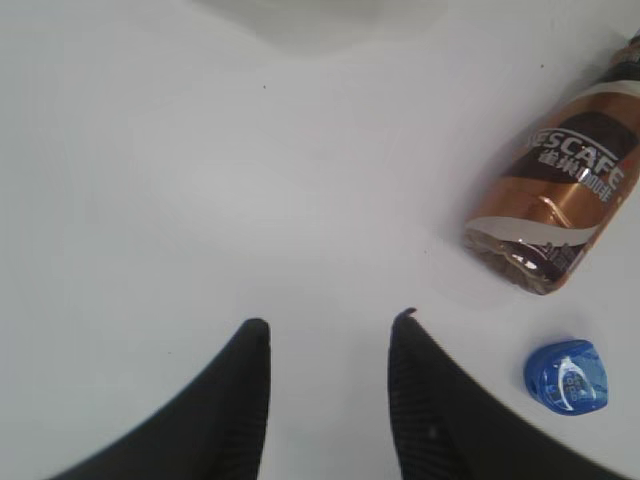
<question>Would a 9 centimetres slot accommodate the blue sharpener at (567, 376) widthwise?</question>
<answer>yes</answer>
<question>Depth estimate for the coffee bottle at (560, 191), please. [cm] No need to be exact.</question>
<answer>approx. 24 centimetres</answer>
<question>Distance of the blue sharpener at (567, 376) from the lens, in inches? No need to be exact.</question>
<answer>approx. 11 inches</answer>
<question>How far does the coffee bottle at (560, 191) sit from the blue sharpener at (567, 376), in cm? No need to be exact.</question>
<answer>approx. 11 centimetres</answer>
